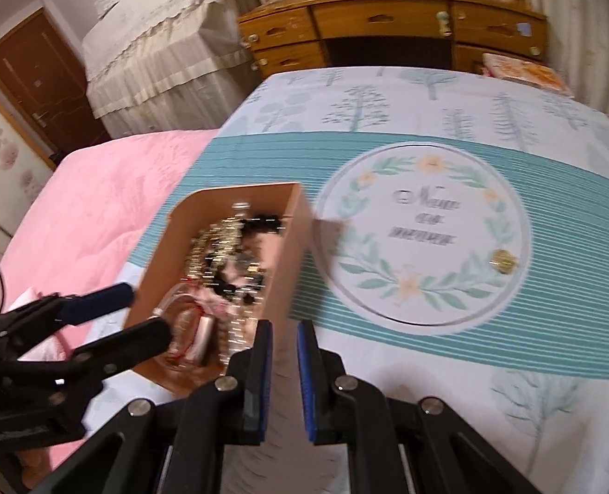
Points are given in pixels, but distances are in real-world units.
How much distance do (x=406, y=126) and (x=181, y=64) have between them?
127.7 centimetres

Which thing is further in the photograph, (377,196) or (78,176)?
(78,176)

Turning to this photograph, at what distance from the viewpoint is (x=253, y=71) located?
1.154 m

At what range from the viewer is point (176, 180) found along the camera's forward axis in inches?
23.84

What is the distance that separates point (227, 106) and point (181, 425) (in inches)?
55.59

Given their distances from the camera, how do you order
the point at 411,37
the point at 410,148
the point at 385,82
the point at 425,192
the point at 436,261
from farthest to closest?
the point at 411,37 → the point at 385,82 → the point at 410,148 → the point at 425,192 → the point at 436,261

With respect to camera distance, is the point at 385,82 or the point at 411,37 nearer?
the point at 385,82

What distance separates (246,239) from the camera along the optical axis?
0.880ft

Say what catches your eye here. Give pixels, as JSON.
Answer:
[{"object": "tablecloth", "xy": [561, 231]}]

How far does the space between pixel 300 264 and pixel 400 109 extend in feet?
0.818

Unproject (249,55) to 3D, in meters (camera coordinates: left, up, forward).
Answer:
(0.239, 0.896, 1.083)

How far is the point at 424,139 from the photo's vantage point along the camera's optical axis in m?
0.281

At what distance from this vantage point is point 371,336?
0.623ft

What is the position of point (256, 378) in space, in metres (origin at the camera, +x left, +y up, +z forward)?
(0.015, -0.043, 0.085)

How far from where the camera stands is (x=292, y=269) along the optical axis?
21.8 centimetres

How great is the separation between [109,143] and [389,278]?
4.285ft

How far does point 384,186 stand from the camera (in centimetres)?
26.0

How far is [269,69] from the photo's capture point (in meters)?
1.076
